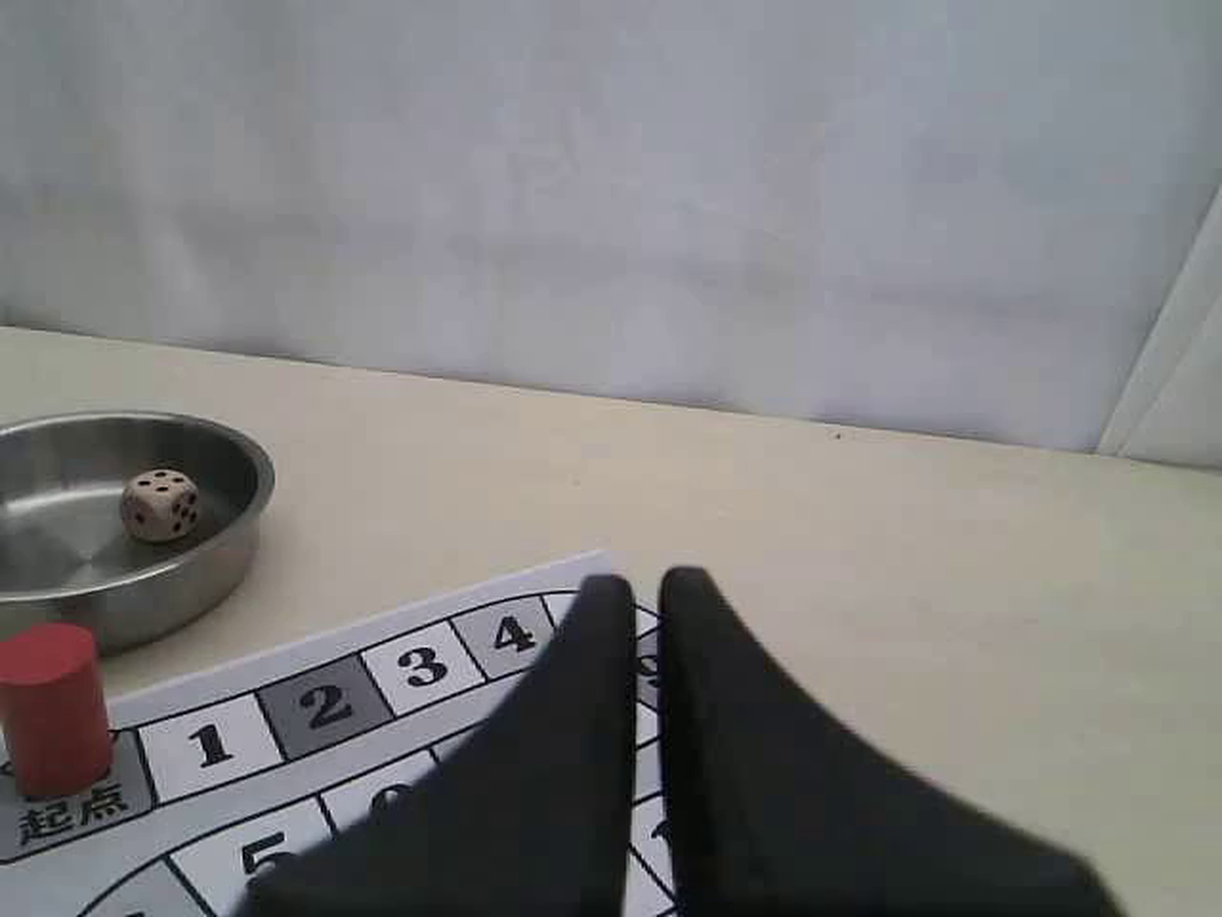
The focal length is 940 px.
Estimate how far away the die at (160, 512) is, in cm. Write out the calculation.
Physical size ≈ 4.1 cm
Opposite edges: (160, 469), (160, 543)
Apparent size = 543 - 469 = 74 px
Distance = focal length · physical size / apparent size = 940 · 4.1 / 74 = 52.1 cm
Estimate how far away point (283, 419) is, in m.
0.647
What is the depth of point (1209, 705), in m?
0.465
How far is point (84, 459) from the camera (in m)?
0.531
